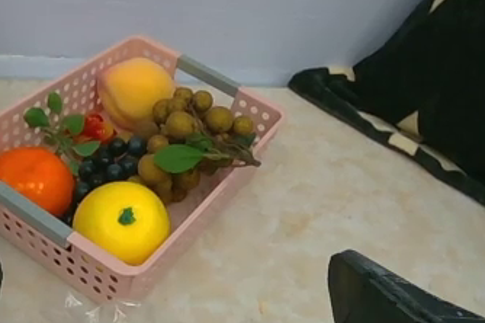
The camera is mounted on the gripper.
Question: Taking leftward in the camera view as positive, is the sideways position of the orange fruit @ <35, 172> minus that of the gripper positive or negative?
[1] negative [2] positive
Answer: 2

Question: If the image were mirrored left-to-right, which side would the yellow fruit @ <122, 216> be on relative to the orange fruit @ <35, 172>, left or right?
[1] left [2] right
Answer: 1

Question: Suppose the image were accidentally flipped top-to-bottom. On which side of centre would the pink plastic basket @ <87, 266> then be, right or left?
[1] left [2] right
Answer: 1

